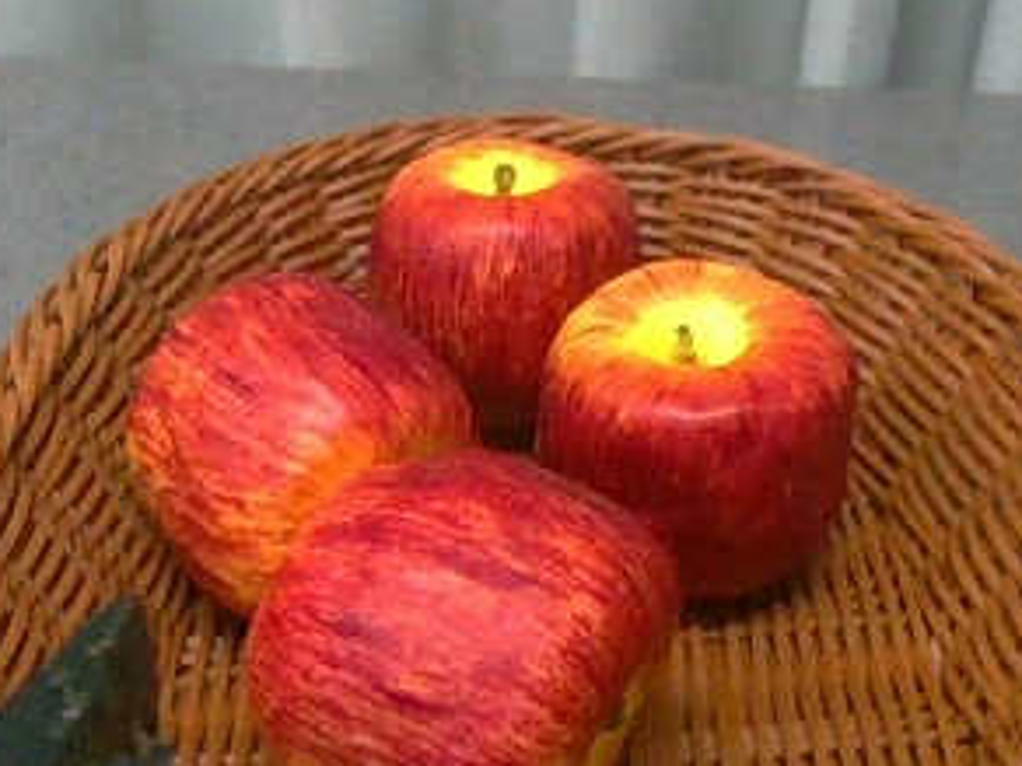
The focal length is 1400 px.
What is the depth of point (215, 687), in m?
0.29
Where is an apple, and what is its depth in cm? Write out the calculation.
Pixel: (460, 641)
Opposite edges: (288, 563), (623, 744)
Apparent size = sqrt((623 - 288)^2 + (744 - 563)^2) = 381 px
Physical size ≈ 6.2 cm
Depth = focal length * physical size / apparent size = 1400 * 6.2 / 381 = 22.8 cm
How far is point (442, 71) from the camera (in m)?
0.66
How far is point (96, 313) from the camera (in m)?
0.32
